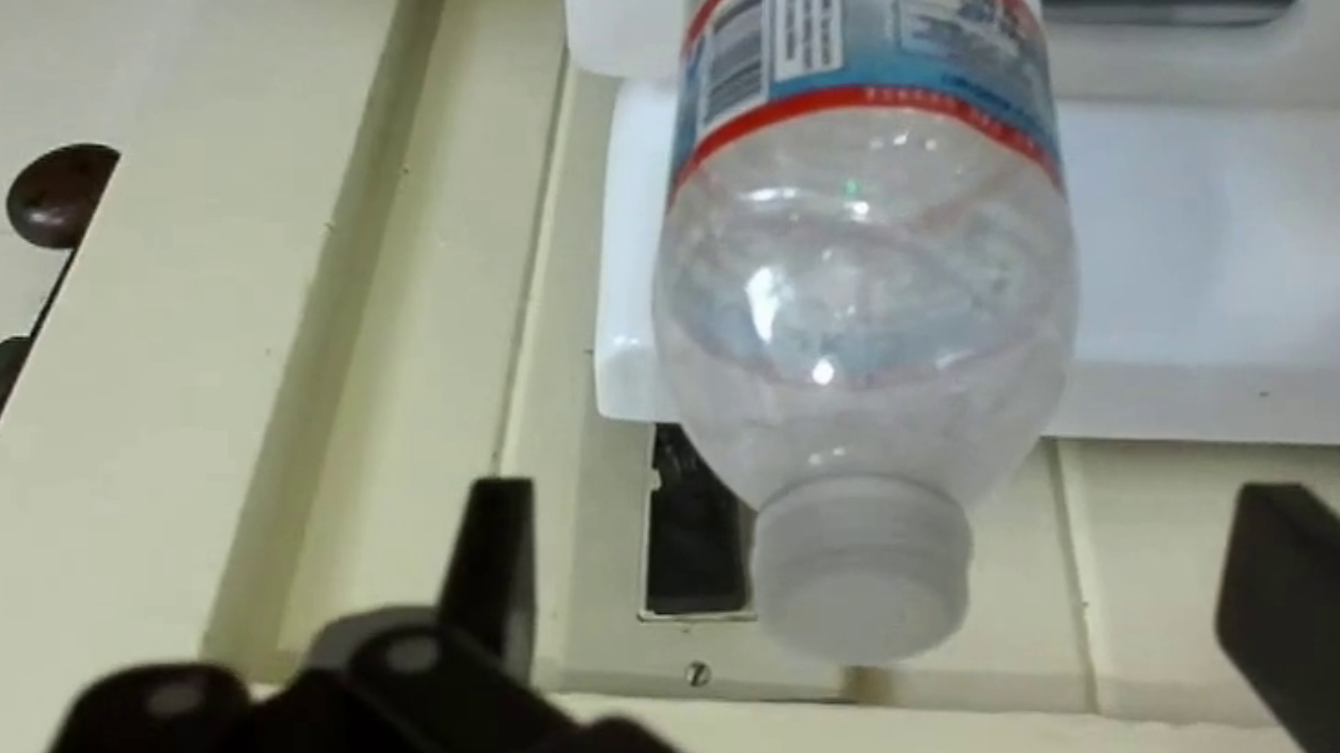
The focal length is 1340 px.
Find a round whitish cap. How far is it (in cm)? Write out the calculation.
Position in the image: (861, 569)
Endpoints: (750, 571), (968, 571)
Size in pixels = 968 - 750 = 218 px
Real size: about 2.9 cm
Distance = focal length * real size / size in pixels = 1340 * 2.9 / 218 = 17.8 cm
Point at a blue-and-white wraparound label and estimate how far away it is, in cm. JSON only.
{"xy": [877, 61], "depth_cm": 18.7}
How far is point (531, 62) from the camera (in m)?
0.53
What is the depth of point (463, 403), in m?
0.42
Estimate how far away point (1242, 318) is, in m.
0.34
